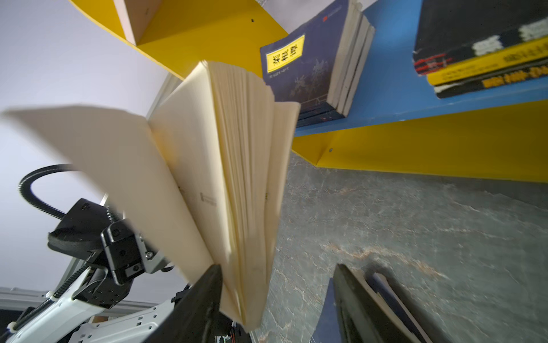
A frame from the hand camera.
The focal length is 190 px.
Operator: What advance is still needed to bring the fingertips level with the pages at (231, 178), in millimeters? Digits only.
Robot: 19
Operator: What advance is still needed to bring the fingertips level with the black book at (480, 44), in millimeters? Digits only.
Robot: 68
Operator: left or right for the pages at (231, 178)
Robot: left
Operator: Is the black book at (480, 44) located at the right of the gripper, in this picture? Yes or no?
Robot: yes
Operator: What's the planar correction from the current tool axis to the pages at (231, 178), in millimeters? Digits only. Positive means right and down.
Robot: -21, -40
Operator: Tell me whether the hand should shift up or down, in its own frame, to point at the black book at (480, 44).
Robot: up
